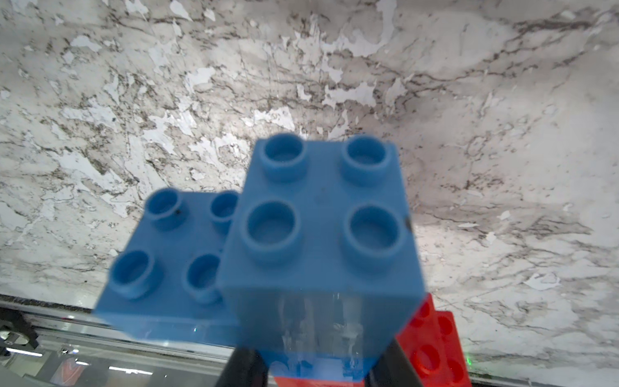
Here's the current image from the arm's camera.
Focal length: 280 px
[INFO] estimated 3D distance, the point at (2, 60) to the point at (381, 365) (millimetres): 216
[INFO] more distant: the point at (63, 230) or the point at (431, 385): point at (63, 230)
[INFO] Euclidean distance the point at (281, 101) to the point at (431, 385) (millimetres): 135
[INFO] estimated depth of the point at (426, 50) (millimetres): 122
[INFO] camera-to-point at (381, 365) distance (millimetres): 78
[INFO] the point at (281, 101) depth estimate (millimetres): 141
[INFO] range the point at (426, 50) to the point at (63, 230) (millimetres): 278
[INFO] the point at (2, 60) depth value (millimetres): 138
